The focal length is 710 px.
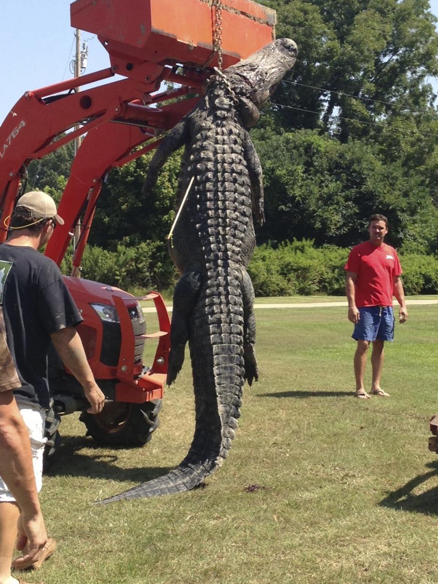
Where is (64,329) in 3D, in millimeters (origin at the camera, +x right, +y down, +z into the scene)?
(-784, 189, 3587)

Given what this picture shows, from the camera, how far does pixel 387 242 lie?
121ft

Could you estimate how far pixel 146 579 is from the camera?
3.64 meters

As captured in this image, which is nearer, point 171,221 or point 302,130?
point 171,221

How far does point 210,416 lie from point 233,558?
60.6 inches

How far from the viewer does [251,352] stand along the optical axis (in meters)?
5.77

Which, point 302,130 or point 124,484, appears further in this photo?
point 302,130

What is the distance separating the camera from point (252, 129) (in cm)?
3985

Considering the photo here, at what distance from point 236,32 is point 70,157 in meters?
58.9

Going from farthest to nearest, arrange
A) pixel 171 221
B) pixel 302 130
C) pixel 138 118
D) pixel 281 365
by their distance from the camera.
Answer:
pixel 302 130 > pixel 171 221 > pixel 281 365 > pixel 138 118

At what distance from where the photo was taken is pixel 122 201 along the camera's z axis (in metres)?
28.6

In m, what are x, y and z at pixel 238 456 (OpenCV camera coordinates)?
(0.16, 1.36, 5.85)

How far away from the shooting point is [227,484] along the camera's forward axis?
5139 millimetres

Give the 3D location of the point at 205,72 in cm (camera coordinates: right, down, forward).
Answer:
(-12, -198, 636)

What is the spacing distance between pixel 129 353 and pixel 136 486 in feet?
3.46

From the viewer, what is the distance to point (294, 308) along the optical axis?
22.3m

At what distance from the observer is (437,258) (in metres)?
34.7

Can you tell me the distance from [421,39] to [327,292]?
23978mm

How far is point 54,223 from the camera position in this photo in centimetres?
408

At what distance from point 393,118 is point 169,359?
42819mm

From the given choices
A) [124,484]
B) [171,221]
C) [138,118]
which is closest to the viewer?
[124,484]

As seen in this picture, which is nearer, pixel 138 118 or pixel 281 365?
pixel 138 118

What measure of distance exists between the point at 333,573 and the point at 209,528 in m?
0.90
